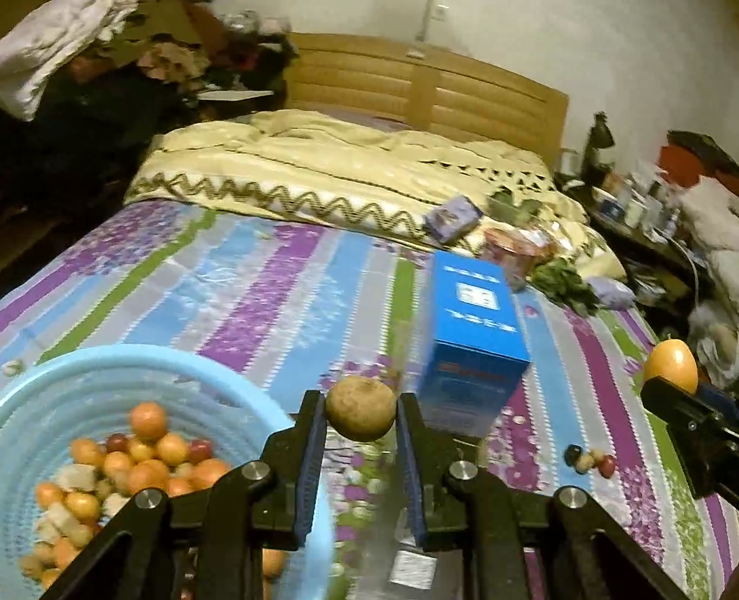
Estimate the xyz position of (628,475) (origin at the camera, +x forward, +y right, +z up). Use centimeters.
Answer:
(37.9, 37.8, -25.1)

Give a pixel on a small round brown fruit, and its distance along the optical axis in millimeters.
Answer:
(360, 406), 110 millimeters

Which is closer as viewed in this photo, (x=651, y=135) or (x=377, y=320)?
(x=377, y=320)

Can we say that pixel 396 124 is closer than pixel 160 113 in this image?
No

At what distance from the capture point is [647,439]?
0.43 meters

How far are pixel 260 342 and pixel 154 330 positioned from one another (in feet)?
0.53

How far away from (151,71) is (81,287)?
0.97 meters

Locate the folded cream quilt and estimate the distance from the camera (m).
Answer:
[343, 173], 0.975 m

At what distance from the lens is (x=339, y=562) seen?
0.27 metres

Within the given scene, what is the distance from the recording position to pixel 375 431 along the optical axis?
0.363 ft

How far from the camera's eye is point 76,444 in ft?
0.85

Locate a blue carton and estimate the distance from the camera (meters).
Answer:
(475, 343), 0.271 meters

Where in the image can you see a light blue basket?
[43,384]

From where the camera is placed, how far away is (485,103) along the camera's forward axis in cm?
153.7

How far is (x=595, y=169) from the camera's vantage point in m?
1.54

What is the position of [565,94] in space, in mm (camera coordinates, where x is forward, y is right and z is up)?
(1441, 1012, 1069)

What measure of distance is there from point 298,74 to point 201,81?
0.54 m

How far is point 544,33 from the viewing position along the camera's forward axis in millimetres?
1302

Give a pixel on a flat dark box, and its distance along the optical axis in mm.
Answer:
[402,584], 184 mm

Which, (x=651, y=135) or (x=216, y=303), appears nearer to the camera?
(x=216, y=303)

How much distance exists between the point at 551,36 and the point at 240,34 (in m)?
1.53

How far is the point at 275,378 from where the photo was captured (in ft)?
1.46
